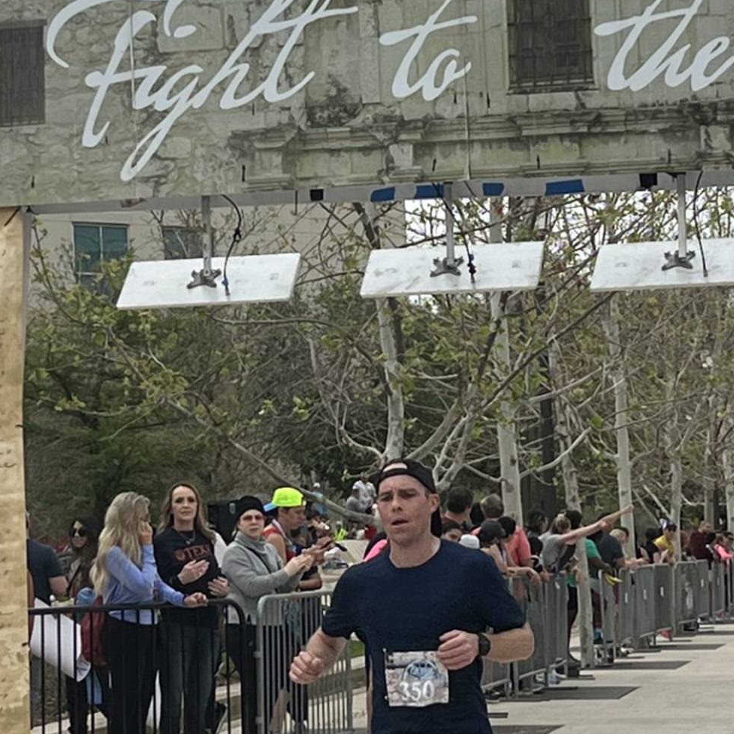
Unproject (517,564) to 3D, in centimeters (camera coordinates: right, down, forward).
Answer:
(150, 198, 2129)

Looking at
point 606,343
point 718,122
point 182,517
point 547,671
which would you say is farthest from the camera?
point 606,343

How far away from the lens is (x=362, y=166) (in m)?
9.21

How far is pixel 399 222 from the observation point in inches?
948

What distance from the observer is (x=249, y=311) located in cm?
2507

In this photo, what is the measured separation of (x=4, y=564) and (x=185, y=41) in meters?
2.41

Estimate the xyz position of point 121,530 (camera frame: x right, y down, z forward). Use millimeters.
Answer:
(-1659, 1110, 14525)

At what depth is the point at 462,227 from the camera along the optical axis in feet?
60.8

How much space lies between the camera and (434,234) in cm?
2401

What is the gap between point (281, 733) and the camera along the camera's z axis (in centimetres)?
1542

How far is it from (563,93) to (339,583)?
9.01ft

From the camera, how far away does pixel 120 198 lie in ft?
30.8

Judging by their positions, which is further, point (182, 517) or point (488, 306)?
point (488, 306)

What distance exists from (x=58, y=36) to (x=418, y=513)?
3544 millimetres

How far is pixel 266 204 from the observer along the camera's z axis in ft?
31.5

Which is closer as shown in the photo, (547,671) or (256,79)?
(256,79)

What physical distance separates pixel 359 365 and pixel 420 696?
17.8 meters

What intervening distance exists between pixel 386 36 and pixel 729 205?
2041 centimetres

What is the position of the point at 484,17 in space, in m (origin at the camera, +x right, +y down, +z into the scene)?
(0.50, -1.48, 9.07)

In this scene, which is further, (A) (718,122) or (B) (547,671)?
(B) (547,671)

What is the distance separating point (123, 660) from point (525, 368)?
32.2 ft

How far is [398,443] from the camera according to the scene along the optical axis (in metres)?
21.1

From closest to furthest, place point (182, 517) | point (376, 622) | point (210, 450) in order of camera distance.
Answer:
point (376, 622) → point (182, 517) → point (210, 450)
